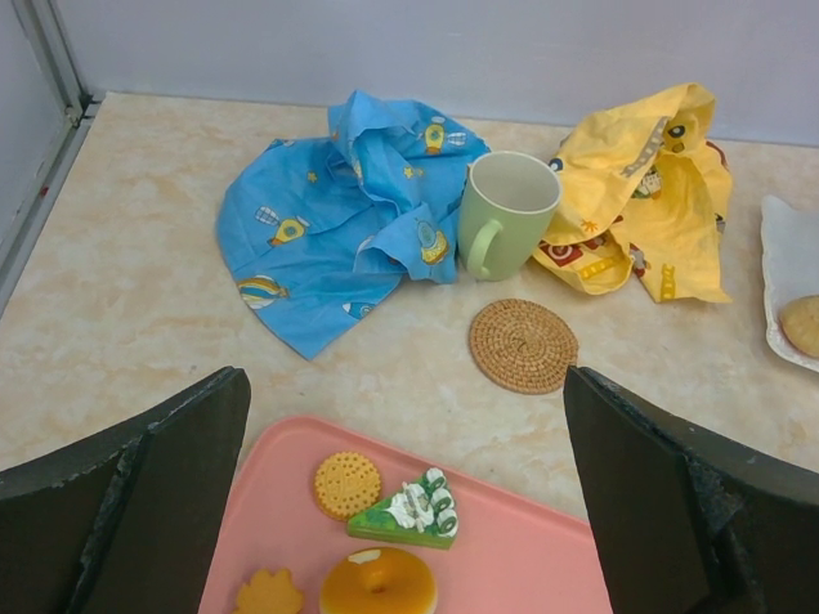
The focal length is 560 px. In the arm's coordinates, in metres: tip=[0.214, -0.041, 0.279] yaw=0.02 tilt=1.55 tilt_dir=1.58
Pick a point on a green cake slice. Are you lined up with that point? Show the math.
Green cake slice: pixel (412, 518)
Going straight down, the gripper lands at: (358, 583)
Error right in the image ~ 0.033 m
Error up in the image ~ 0.041 m
Image right, in the arm's axes = (cos(yaw), sin(yaw)) = (cos(0.02), sin(0.02)) = (1.000, 0.020)
Image up, in the arm's axes = (-sin(yaw), cos(yaw)) = (-0.020, 1.000)
Move = error right * image right + error up * image up = 0.033 * (1.000, 0.020) + 0.041 * (-0.020, 1.000) = (0.032, 0.042) m
Target = tip + move = (0.214, -0.041) + (0.032, 0.042) = (0.246, 0.001) m
Length of the move = sqrt(0.032**2 + 0.042**2) = 0.053 m
Lined up (within 0.02 m)? 0.053 >= 0.02, so no
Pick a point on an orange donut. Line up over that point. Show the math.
Orange donut: pixel (377, 585)
Going straight down, the gripper lands at: (358, 583)
Error right in the image ~ 0.011 m
Error up in the image ~ 0.001 m
Image right, in the arm's axes = (cos(yaw), sin(yaw)) = (cos(0.02), sin(0.02)) = (1.000, 0.020)
Image up, in the arm's axes = (-sin(yaw), cos(yaw)) = (-0.020, 1.000)
Move = error right * image right + error up * image up = 0.011 * (1.000, 0.020) + 0.001 * (-0.020, 1.000) = (0.011, 0.001) m
Target = tip + move = (0.214, -0.041) + (0.011, 0.001) = (0.225, -0.040) m
Length of the move = sqrt(0.011**2 + 0.001**2) = 0.011 m
Already lined up (within 0.02 m)? 0.011 < 0.02, so yes
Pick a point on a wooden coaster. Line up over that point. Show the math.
Wooden coaster: pixel (522, 340)
Going straight down, the gripper lands at: (358, 583)
Error right in the image ~ 0.137 m
Error up in the image ~ 0.211 m
Image right, in the arm's axes = (cos(yaw), sin(yaw)) = (cos(0.02), sin(0.02)) = (1.000, 0.020)
Image up, in the arm's axes = (-sin(yaw), cos(yaw)) = (-0.020, 1.000)
Move = error right * image right + error up * image up = 0.137 * (1.000, 0.020) + 0.211 * (-0.020, 1.000) = (0.133, 0.214) m
Target = tip + move = (0.214, -0.041) + (0.133, 0.214) = (0.347, 0.173) m
Length of the move = sqrt(0.133**2 + 0.214**2) = 0.252 m
Already lined up (within 0.02 m)? 0.252 >= 0.02, so no
